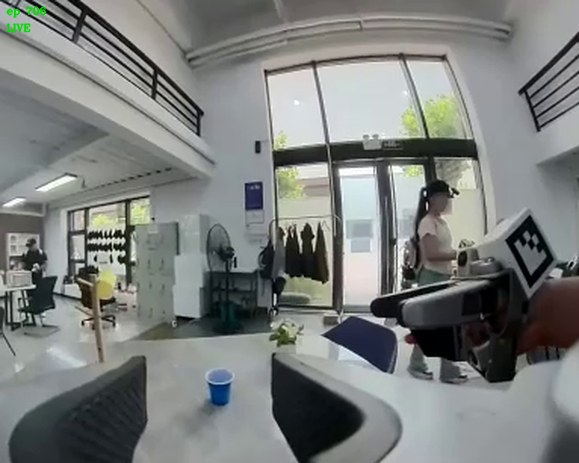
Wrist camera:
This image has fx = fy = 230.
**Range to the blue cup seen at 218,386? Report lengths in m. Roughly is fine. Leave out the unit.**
0.5

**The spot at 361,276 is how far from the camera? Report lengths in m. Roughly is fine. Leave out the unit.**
3.8

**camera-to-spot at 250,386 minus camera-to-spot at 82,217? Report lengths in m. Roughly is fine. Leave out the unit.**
-3.4

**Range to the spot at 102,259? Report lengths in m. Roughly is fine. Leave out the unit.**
4.1

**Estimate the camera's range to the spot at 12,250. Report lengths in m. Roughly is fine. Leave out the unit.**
2.6

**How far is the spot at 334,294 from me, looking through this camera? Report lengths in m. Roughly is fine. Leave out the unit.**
3.8

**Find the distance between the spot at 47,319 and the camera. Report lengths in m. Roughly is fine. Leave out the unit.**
2.4

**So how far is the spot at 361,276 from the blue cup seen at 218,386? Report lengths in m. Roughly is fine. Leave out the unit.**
3.6

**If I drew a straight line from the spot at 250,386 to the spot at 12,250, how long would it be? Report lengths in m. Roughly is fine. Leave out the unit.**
6.3

